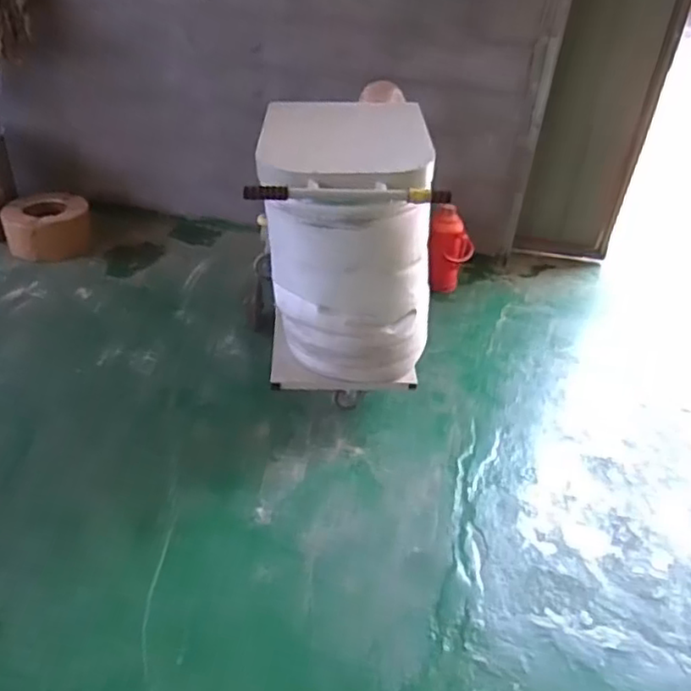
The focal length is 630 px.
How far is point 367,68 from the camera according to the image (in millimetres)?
2471

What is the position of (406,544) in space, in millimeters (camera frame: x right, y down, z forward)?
(169, 546, 1741)

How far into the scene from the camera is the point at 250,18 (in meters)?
2.494

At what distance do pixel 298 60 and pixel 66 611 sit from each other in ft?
6.867

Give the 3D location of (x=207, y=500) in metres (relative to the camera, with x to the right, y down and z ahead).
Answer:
(-0.400, 0.446, 1.827)

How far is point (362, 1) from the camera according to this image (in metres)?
2.342

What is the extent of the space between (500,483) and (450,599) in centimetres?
43.8

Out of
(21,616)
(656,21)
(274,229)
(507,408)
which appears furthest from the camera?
(656,21)

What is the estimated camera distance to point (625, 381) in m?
2.300

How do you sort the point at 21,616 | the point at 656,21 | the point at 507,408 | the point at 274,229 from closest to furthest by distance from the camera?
the point at 21,616 → the point at 274,229 → the point at 507,408 → the point at 656,21

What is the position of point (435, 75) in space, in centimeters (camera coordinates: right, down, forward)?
(35.4, -105.9, 248.3)

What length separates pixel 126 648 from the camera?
57.55 inches

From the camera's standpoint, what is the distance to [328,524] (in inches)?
70.07

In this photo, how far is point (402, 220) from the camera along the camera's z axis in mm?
1699

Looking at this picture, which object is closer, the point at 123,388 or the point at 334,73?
the point at 123,388

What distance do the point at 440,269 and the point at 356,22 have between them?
101.5 cm

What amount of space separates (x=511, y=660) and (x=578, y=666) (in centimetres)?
15.9

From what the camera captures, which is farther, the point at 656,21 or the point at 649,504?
the point at 656,21

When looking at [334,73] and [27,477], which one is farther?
[334,73]

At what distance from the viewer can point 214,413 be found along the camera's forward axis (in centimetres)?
214.6

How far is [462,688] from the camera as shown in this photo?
1430mm

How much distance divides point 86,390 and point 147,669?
3.648 feet

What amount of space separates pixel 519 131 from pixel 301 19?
0.962 m
